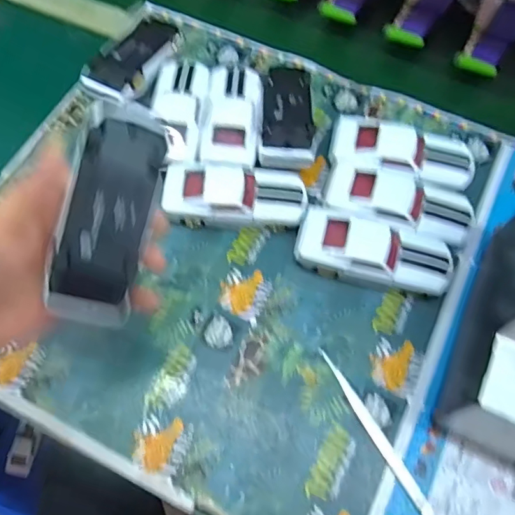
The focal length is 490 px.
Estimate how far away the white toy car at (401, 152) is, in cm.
46.9
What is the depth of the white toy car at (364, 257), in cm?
42.6
